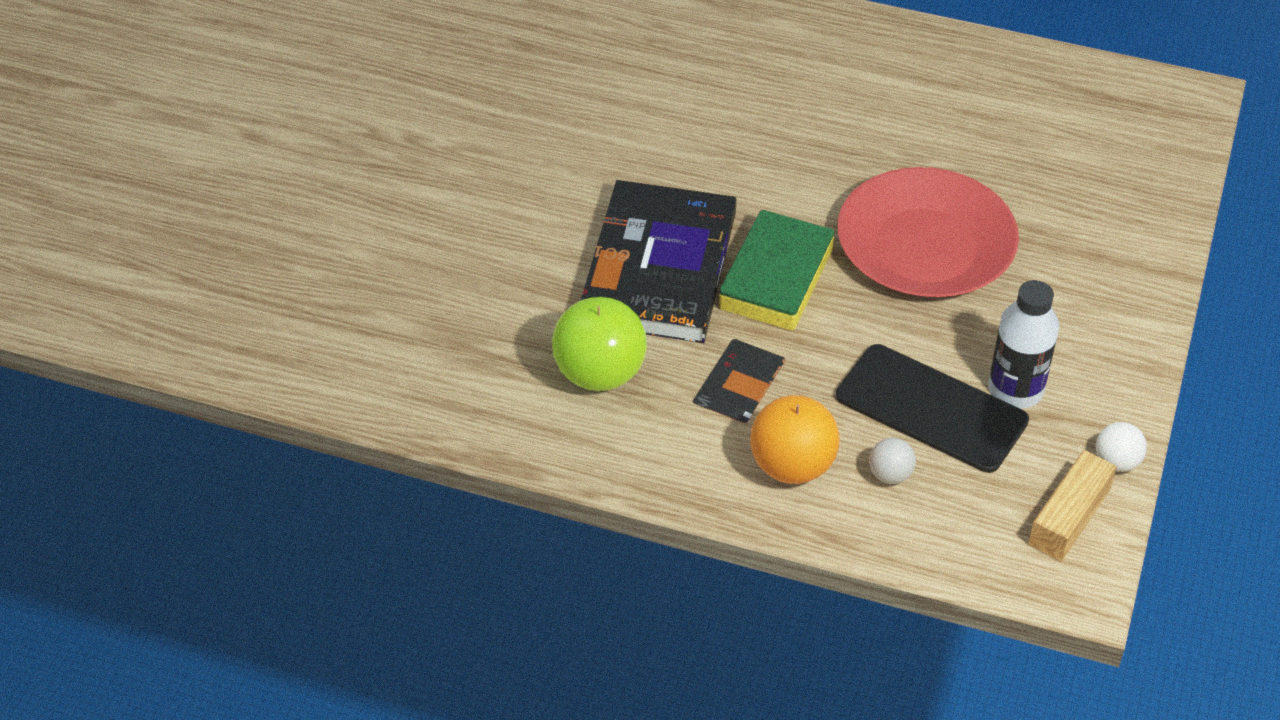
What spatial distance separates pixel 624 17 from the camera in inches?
87.77

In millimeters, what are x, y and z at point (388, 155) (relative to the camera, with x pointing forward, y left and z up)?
(2092, 249, 203)

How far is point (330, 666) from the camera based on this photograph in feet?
8.036

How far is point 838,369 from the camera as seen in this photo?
6.269ft

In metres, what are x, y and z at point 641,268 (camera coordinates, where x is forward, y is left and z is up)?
(1.963, -0.001, 0.085)

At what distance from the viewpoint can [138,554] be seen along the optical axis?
2553mm

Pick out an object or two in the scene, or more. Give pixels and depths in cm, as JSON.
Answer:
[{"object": "plate", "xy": [928, 231], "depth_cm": 201.9}, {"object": "bottle", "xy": [1025, 346], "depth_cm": 181.8}]

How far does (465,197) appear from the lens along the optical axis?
80.85 inches

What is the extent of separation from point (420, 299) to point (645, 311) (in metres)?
0.213

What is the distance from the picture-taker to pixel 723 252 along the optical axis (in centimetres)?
197.9

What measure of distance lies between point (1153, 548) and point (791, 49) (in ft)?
2.651

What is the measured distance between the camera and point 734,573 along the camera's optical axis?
253.6 centimetres

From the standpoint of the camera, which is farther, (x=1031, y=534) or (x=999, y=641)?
(x=999, y=641)

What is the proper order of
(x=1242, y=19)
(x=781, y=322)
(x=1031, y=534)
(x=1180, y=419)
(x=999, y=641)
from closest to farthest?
(x=1031, y=534) < (x=781, y=322) < (x=999, y=641) < (x=1180, y=419) < (x=1242, y=19)

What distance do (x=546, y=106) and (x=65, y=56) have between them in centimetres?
50.6

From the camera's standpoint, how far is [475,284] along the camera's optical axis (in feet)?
6.491

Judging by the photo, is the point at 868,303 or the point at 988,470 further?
the point at 868,303

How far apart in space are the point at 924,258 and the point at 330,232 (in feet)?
1.858
